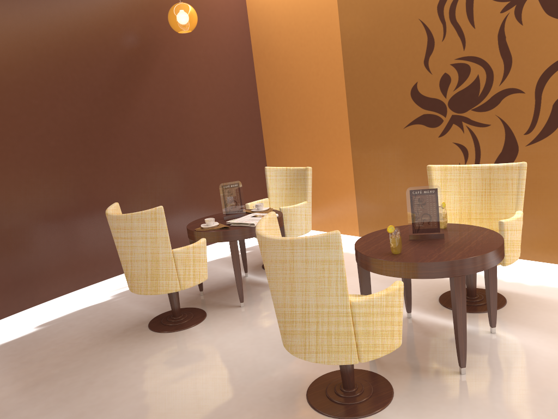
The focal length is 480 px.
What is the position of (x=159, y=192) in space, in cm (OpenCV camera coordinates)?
(-135, -19, 546)

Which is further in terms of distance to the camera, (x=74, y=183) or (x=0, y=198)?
(x=74, y=183)

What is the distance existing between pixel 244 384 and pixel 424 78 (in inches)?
124

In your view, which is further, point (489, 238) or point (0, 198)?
point (0, 198)

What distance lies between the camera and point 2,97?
4227mm

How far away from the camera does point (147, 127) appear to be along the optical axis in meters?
5.32

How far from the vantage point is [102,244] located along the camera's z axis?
499 cm

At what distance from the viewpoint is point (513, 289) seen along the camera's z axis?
3.76m

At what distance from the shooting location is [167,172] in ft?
18.1

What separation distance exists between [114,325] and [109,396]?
1157mm

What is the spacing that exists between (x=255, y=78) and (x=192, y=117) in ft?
3.63

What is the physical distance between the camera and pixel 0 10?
420cm

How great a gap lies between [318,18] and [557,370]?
4.10m

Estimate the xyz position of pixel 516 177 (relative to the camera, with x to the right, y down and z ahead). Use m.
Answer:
(1.69, -0.23, 3.44)

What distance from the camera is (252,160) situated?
20.8ft

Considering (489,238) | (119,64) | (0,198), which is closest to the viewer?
(489,238)

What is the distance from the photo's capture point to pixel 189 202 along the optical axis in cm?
574

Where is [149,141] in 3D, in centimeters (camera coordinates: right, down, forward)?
(-143, -76, 534)

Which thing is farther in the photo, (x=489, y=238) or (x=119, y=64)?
(x=119, y=64)

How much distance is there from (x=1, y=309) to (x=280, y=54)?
401 cm

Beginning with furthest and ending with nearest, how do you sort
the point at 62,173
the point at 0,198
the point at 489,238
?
the point at 62,173, the point at 0,198, the point at 489,238

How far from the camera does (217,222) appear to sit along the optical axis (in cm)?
422

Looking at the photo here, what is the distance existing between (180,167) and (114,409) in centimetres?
329
